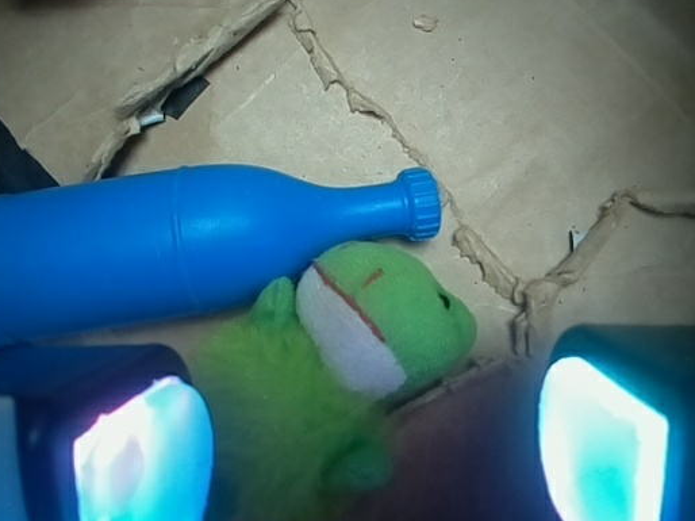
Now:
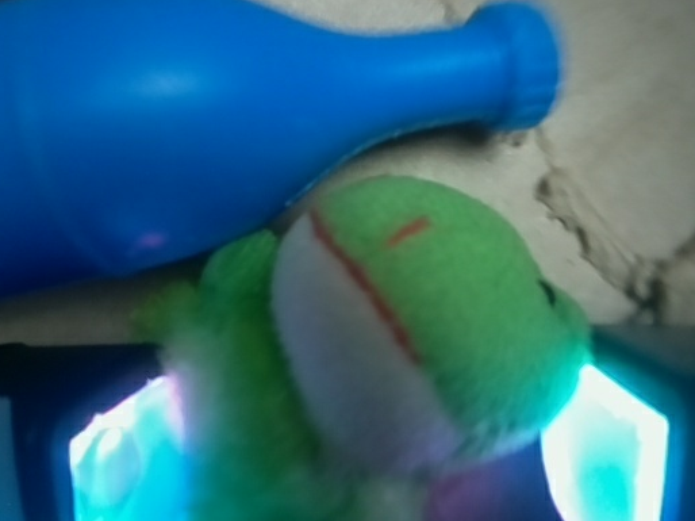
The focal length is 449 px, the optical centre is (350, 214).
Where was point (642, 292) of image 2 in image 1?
[518, 300]
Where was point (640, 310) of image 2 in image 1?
[520, 312]
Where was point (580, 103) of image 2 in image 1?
[478, 184]
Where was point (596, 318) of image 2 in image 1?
[492, 317]
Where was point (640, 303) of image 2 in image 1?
[520, 308]
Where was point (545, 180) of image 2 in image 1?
[455, 233]
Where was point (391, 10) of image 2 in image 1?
[358, 135]
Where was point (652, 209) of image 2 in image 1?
[528, 247]
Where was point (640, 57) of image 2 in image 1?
[518, 151]
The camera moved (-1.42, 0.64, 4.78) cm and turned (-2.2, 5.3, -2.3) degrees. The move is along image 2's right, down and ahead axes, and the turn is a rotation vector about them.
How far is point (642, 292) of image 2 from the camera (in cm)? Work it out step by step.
Same point in image 1: (518, 300)
Lens distortion: too large to triangulate
Depth by eye ≈ 6.8 cm
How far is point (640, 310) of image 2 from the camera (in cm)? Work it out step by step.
Same point in image 1: (520, 312)
Lens distortion: too large to triangulate
Depth by eye ≈ 6.8 cm
